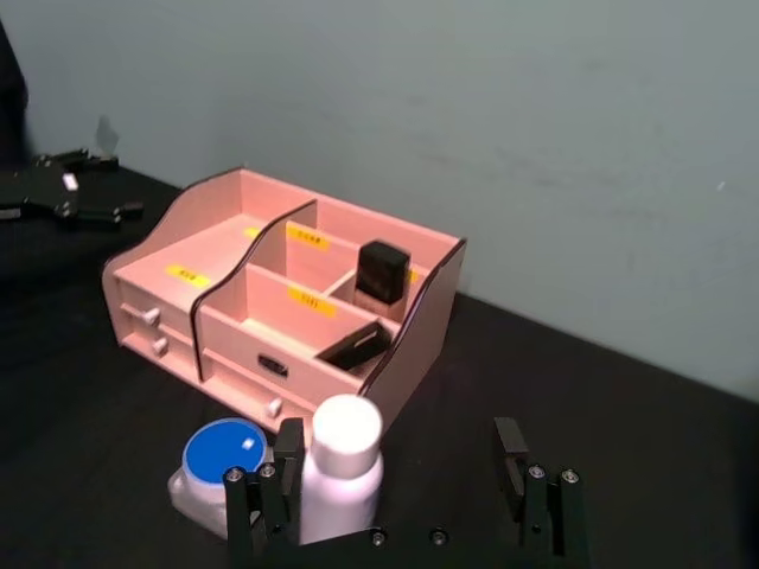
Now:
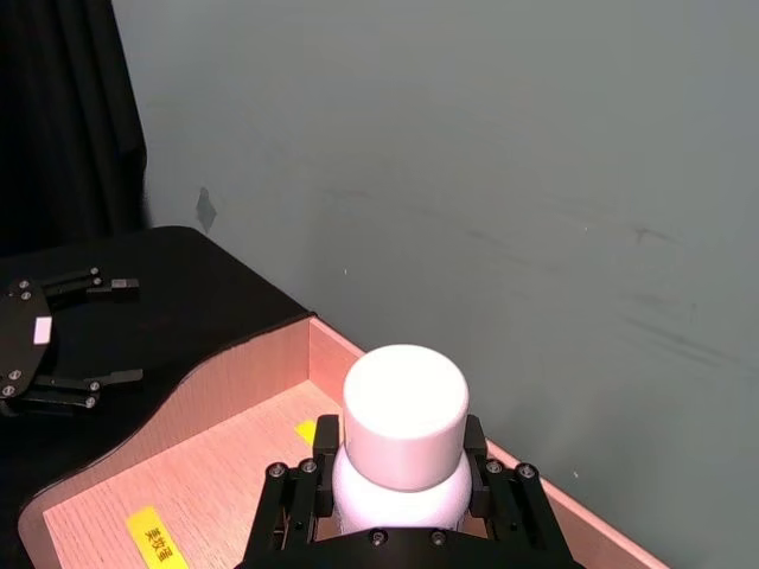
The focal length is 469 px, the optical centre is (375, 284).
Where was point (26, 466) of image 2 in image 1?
[51, 296]
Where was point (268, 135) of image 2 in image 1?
[167, 63]
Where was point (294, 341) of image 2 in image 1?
[233, 185]
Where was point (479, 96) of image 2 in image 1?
[325, 28]
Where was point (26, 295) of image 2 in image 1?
[48, 164]
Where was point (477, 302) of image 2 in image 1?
[340, 164]
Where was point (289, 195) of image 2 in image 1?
[192, 110]
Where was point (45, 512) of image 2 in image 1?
[116, 271]
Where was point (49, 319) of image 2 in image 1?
[72, 175]
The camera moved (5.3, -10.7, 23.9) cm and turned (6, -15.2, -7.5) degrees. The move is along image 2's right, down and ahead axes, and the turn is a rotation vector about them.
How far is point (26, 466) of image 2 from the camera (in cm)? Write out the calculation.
Match in image 1: (51, 296)
Lens distortion: small
Without the rotation = (51, 296) rotated by (-6, 15.2, 7.5) degrees = (207, 311)
Parallax in x = 207 − 26 = 181 px
Pixels from centre = 207 − 375 = -168 px
Depth = (focal length × move right − pixels from centre × move ahead) ÷ parallax = (469 × 5.3 − (-168) × 23.9) ÷ 181 = (2485.7 − (-4015.2)) ÷ 181 = 6500.9 ÷ 181 = 35.9 cm
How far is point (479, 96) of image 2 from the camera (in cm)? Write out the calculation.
Match in image 1: (325, 28)
Lens distortion: small
Without the rotation = (325, 28) rotated by (-6, 15.2, 7.5) degrees = (479, 89)
Parallax in y = 89 − 96 = -7 px, too small to triangulate
Estimated depth ≈ 34.5 cm
